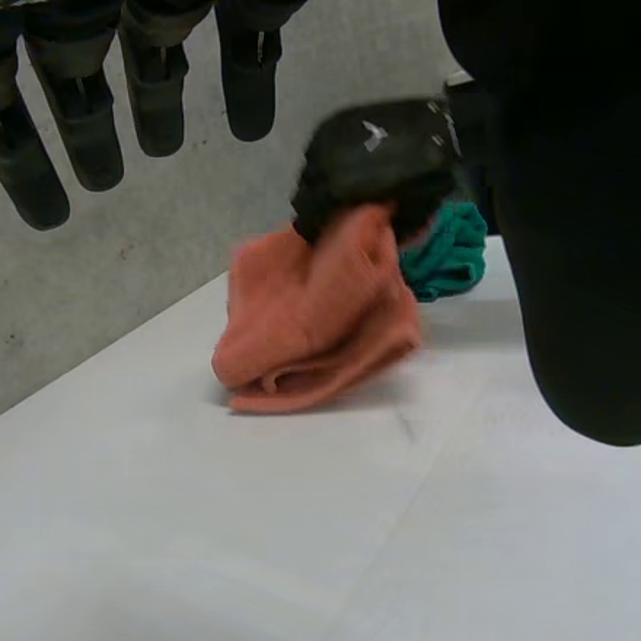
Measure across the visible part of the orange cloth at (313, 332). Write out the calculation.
True size ≈ 15.1 cm
Endpoints: (284, 229), (332, 398)
Size in the image = √((332 - 284)² + (398 - 229)²) = 176 px
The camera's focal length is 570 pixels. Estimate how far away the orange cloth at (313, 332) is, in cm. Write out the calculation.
Distance from the camera = focal length × true size / size in the image = 570 × 15.1 / 176 = 48.9 cm
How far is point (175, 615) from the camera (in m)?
0.326
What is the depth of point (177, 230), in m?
0.900
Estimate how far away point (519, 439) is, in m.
0.377
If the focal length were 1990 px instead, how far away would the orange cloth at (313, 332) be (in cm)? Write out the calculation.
Distance from the camera = focal length × true size / size in the image = 1990 × 15.1 / 176 = 170.7 cm
